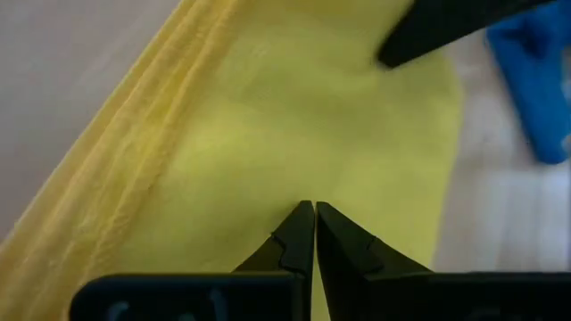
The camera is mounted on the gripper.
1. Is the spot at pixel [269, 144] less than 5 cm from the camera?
no
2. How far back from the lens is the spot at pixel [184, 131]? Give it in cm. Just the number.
9.9
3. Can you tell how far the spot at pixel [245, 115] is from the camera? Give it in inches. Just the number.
4.3
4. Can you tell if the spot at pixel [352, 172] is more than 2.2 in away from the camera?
yes
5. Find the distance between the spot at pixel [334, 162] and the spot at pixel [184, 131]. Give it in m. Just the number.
0.062
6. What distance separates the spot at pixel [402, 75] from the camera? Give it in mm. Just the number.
157
